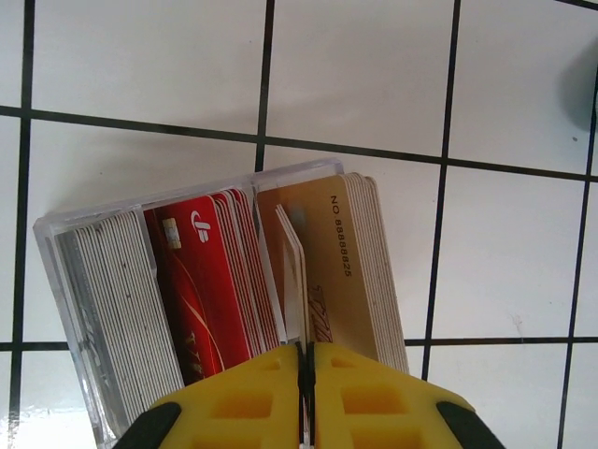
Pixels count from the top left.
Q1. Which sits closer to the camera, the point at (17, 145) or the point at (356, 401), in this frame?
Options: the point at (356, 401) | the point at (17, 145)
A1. the point at (356, 401)

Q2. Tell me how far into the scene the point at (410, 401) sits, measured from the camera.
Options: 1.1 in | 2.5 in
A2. 2.5 in

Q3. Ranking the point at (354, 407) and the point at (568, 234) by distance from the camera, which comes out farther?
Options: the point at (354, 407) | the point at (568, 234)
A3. the point at (568, 234)

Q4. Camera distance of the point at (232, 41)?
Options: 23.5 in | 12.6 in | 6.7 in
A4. 6.7 in

